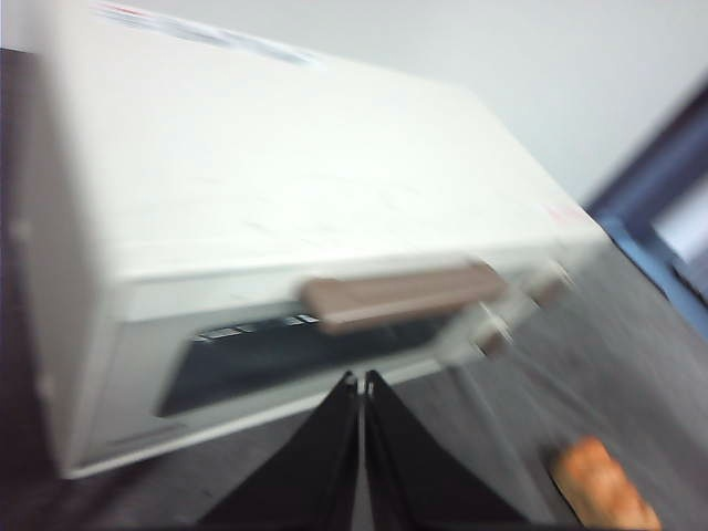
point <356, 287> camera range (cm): 23.8
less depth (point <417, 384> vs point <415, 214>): point <415, 214>
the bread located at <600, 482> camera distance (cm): 44.9
